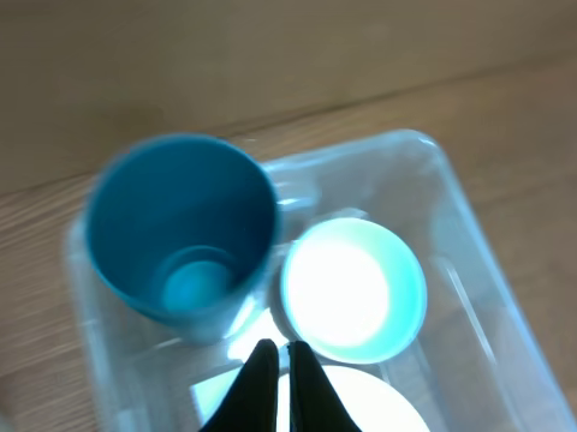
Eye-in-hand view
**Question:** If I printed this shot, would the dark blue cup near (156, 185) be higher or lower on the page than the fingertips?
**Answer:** higher

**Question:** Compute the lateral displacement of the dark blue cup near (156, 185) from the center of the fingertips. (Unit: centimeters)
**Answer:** 7.0 to the left

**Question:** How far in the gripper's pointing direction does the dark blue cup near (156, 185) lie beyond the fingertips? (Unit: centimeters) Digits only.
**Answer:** 12.8

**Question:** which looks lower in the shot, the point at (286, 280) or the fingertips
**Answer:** the fingertips

